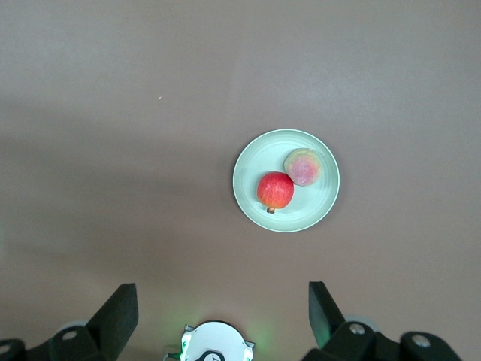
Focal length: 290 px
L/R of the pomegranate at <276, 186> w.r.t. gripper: right
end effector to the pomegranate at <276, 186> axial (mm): 422
